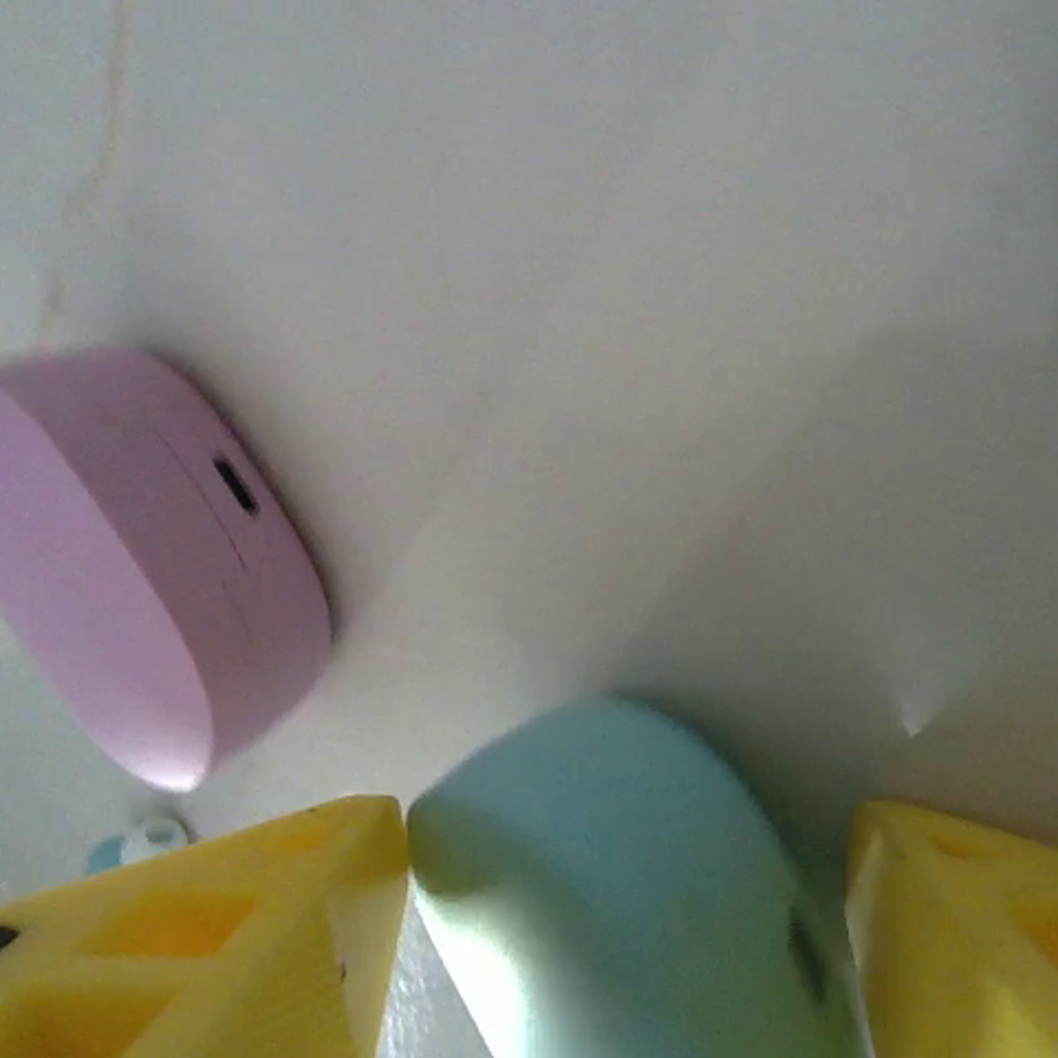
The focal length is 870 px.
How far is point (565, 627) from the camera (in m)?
0.100
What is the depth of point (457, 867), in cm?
8.5
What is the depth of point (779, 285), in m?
0.073
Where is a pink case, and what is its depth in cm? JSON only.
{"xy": [113, 516], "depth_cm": 9.6}
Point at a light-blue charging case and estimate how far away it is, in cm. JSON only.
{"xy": [616, 904], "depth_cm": 7.8}
